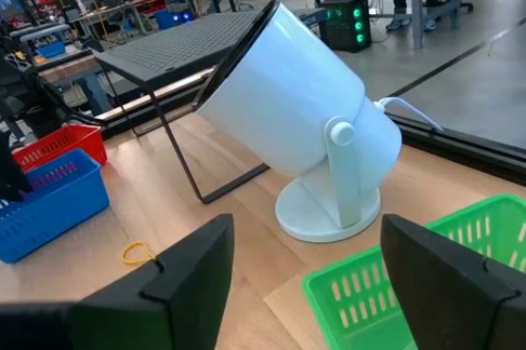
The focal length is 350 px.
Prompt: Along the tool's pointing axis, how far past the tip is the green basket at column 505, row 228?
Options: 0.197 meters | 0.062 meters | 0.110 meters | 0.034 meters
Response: 0.110 meters

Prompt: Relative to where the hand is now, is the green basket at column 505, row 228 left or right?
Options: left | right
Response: right

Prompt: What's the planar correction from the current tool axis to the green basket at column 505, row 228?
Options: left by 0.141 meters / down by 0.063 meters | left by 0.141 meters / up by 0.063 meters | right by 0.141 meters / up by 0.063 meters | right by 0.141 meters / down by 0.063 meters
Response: right by 0.141 meters / down by 0.063 meters

